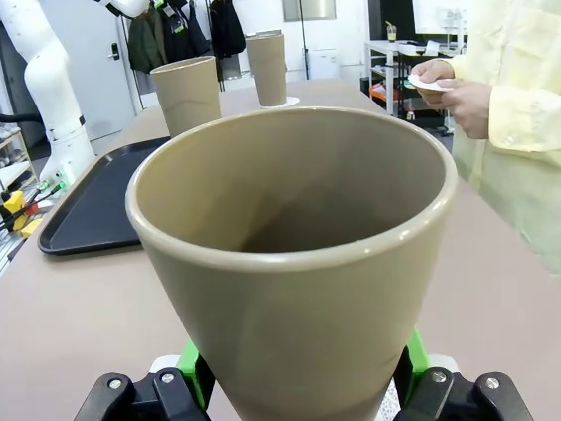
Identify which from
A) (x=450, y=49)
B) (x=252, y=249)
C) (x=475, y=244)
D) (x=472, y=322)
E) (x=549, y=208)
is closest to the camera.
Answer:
(x=252, y=249)

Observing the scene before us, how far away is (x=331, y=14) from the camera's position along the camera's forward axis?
3.769 metres

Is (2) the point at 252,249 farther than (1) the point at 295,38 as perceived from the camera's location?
No

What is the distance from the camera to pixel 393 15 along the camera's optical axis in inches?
151.47

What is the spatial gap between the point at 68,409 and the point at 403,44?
351.3cm

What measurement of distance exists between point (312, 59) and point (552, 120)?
387.6cm

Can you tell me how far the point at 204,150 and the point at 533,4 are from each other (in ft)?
1.737

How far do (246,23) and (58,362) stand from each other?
4.197 m

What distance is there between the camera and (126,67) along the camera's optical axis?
3.788 metres

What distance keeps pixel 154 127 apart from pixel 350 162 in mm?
756

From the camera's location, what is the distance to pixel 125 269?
342mm

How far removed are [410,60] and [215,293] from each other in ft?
10.051

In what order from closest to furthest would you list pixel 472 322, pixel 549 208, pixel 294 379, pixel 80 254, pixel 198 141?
pixel 294 379, pixel 198 141, pixel 472 322, pixel 80 254, pixel 549 208

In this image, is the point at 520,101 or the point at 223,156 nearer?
the point at 223,156

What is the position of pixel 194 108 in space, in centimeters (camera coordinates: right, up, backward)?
(-10.8, 12.7, -43.1)

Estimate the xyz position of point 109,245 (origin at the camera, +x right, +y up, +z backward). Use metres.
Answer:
(-0.189, -0.037, -0.369)

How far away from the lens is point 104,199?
0.491 m

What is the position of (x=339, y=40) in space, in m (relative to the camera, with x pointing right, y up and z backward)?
(0.682, 2.023, -3.924)

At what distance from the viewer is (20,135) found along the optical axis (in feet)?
9.926

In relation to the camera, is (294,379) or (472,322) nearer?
(294,379)

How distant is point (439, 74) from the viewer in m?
0.527

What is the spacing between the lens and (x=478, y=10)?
489 mm

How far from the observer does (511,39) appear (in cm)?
41.5
